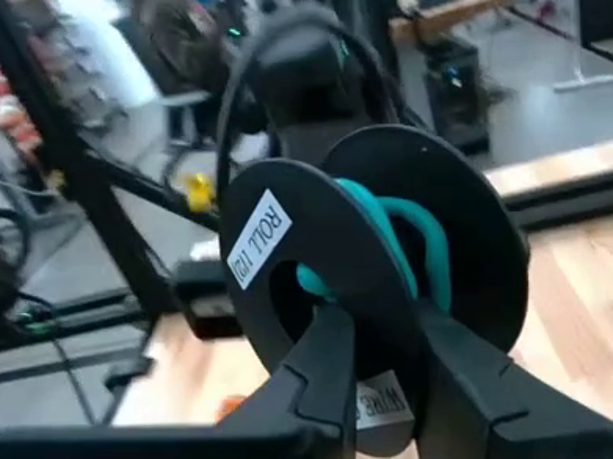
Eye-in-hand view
In this photo, of the surface at (591, 75) and the black spool at (377, 281), the one closer to the camera is the black spool at (377, 281).
Comparing the surface at (433, 116) with the surface at (605, 433), the object at greater depth is the surface at (433, 116).
The distance between the camera and the surface at (137, 195) comes out to 0.6 m.
The camera is separated from the surface at (519, 54) by 3.9 m.
Along the camera's viewing axis, the surface at (554, 140) is 2.5 m out.
A straight line from the black spool at (377, 281) to the surface at (554, 140) would be 2.8 m long.
